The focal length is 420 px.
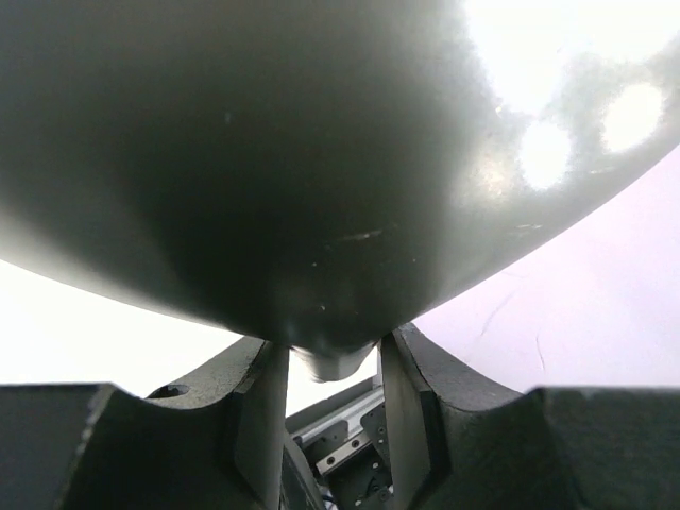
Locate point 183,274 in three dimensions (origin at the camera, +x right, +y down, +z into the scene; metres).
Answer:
(-0.026, 0.002, 0.070)

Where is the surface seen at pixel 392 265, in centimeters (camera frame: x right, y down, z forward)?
(1.0, 0.0, 7.3)

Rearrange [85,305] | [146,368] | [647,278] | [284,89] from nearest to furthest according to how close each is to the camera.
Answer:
[284,89] < [85,305] < [146,368] < [647,278]

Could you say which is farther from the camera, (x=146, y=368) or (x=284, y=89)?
(x=146, y=368)

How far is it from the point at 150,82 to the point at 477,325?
82.7 cm

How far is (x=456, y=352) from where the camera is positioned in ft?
2.701

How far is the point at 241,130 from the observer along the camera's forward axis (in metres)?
0.051

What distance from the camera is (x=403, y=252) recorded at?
0.230 feet

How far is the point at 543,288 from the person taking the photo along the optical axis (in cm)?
75.8

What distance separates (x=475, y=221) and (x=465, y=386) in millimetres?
31

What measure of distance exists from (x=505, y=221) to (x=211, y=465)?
59mm

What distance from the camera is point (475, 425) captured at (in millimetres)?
47

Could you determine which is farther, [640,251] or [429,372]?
[640,251]

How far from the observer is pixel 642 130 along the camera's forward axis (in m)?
0.061

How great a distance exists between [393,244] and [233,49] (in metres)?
0.037

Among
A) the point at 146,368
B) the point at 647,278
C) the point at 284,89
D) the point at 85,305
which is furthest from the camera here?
the point at 647,278

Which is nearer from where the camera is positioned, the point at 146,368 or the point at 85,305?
the point at 85,305

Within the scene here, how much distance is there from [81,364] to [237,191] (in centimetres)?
32.9

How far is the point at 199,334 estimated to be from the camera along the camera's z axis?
419 mm

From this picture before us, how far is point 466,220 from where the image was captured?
0.219 ft

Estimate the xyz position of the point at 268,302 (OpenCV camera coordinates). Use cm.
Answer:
(-1.3, 0.7, 7.8)

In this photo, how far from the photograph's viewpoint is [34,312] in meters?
0.290

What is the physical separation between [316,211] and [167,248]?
0.079ft
